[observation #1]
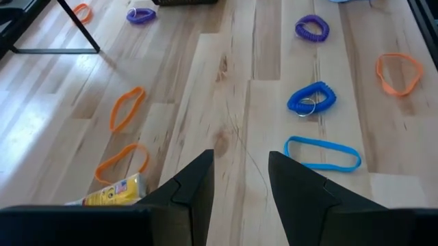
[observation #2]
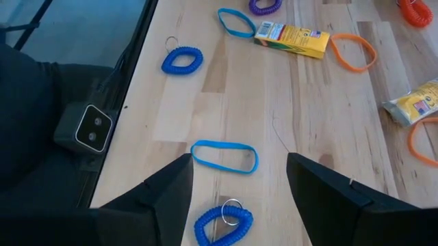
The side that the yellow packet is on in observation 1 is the left.
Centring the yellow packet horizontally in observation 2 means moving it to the left.
